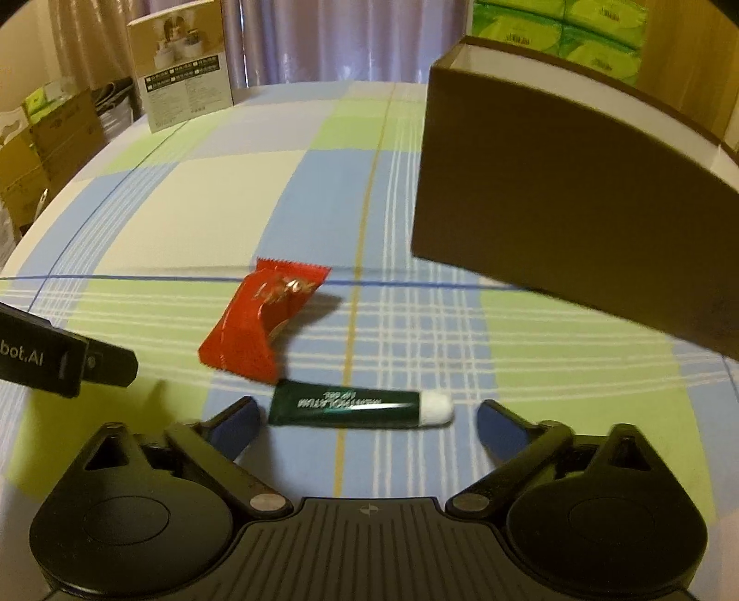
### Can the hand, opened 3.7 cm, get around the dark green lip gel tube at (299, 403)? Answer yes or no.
yes

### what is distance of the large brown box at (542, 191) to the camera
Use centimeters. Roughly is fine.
15

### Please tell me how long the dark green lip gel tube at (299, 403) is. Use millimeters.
82

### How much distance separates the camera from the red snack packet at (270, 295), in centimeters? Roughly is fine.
16

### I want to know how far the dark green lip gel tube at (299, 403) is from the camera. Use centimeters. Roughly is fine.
15

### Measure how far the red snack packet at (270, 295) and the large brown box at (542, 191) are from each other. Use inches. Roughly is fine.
6

